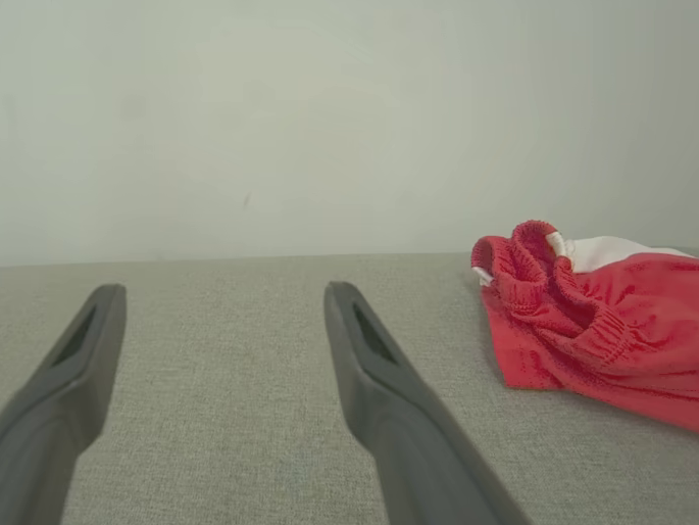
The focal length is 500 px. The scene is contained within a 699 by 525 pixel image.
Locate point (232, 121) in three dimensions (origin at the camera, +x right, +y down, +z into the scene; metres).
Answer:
(-0.126, -0.153, 0.526)

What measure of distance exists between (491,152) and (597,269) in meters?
0.256

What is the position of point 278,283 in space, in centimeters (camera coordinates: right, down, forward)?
(-5.6, 1.6, 38.5)

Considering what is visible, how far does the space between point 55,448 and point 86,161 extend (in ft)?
1.817

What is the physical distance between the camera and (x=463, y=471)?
72mm

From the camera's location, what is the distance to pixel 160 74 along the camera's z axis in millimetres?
502

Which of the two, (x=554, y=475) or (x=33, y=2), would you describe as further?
(x=33, y=2)

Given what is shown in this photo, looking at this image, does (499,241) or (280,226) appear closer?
(499,241)

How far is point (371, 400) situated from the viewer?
0.086 meters

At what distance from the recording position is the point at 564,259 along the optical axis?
0.311 meters

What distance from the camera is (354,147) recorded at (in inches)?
21.48

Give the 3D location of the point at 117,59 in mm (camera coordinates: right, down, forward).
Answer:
(-242, -216, 493)

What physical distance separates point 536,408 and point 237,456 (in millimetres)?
151

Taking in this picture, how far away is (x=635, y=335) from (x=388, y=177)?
33.7 cm

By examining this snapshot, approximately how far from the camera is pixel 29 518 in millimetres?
55

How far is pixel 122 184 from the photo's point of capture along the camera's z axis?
54.5cm

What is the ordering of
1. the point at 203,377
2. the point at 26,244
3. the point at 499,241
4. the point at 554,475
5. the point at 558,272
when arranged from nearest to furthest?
the point at 554,475 < the point at 203,377 < the point at 558,272 < the point at 499,241 < the point at 26,244

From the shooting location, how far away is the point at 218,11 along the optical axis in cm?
48.4

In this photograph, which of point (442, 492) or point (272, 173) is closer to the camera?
point (442, 492)

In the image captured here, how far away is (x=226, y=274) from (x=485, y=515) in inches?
14.00

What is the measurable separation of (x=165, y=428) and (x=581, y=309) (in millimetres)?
223

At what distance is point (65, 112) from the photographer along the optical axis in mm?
509

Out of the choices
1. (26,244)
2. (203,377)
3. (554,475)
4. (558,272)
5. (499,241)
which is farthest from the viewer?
(26,244)
